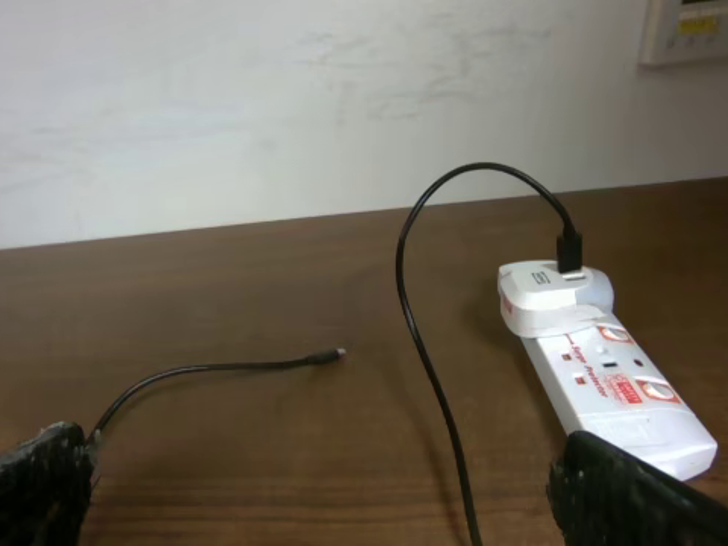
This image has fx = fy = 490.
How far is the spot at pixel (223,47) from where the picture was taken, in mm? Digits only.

526

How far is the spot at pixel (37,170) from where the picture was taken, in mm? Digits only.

578

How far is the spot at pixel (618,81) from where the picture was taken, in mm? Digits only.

560

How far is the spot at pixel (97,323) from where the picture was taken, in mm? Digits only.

453

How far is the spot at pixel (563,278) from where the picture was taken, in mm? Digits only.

350

